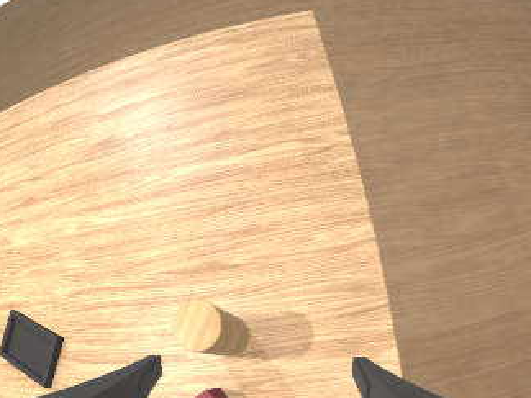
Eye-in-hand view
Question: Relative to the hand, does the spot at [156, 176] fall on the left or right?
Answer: With the gripper as reference, the spot at [156, 176] sits to the left.

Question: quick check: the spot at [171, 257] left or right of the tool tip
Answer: In this image, the spot at [171, 257] sits on the gripper's left.

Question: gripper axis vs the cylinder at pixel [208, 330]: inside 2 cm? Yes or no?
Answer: no

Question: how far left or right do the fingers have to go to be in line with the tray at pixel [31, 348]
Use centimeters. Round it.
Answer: The off-center distance of the tray at pixel [31, 348] from the gripper centerline is 31 cm left.

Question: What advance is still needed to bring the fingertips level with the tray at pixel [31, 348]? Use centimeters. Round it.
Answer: Along the tool axis, the tray at pixel [31, 348] sits beyond the tool tip by 22 cm.

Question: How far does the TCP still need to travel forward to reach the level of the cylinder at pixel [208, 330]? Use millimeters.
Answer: In the pointing direction, the distance still to close between the jaws and the cylinder at pixel [208, 330] is 111 mm.

